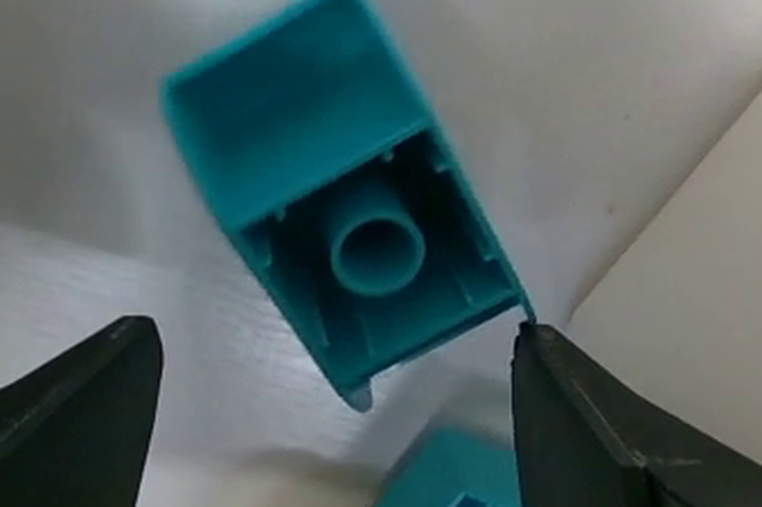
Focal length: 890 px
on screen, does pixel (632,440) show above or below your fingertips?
Pixel (632,440) appears below the fingertips in the picture.
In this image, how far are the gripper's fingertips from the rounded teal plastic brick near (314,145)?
My estimate: 39 mm.
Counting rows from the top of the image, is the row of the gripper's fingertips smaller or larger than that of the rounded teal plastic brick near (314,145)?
The row number is larger for the gripper's fingertips.
